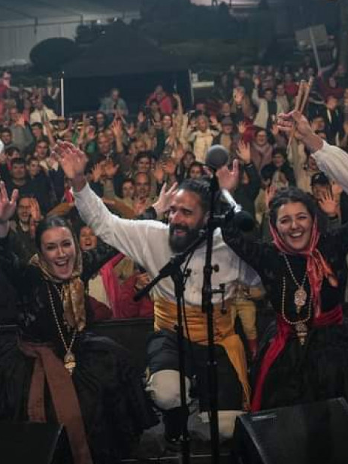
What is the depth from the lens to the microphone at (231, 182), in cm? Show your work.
Edge pixels: (207, 151), (253, 226)
Physical size across the view: about 28.8 cm
Size in the image = sqrt((253 - 207)^2 + (226 - 151)^2) = 88 px
Focal length: about 950 px
Distance from the camera = focal length * physical size / size in the image = 950 * 28.8 / 88 = 310.9 cm
